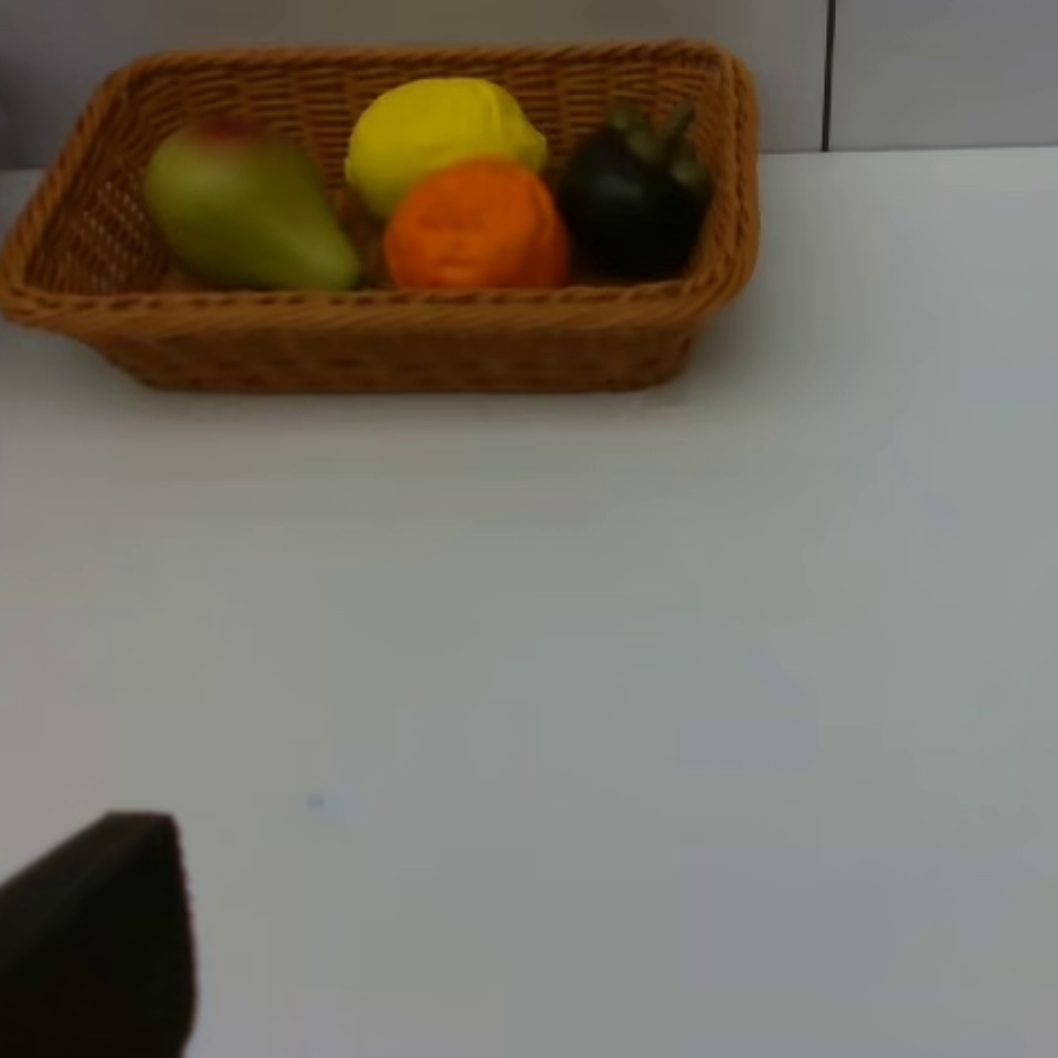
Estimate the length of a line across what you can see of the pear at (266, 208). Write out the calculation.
True span: about 6.9 cm
Opposite edges: (173, 252), (323, 182)
Span in pixels = sqrt((323 - 173)^2 + (252 - 182)^2) = 166 px
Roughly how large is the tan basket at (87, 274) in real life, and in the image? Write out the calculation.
True span: about 29.2 cm
Opposite edges: (15, 228), (757, 214)
Span in pixels = sqrt((757 - 15)^2 + (228 - 214)^2) = 742 px
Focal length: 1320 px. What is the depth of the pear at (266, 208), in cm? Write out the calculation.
Depth = focal length * true span / span in pixels = 1320 * 6.9 / 166 = 54.9 cm
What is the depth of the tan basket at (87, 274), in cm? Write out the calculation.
Depth = focal length * true span / span in pixels = 1320 * 29.2 / 742 = 51.9 cm
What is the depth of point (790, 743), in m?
0.427
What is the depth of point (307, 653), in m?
0.462
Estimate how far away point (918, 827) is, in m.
0.405
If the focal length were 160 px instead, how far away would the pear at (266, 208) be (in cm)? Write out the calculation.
Depth = focal length * true span / span in pixels = 160 * 6.9 / 166 = 6.7 cm
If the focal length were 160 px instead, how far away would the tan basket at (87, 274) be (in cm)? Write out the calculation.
Depth = focal length * true span / span in pixels = 160 * 29.2 / 742 = 6.3 cm
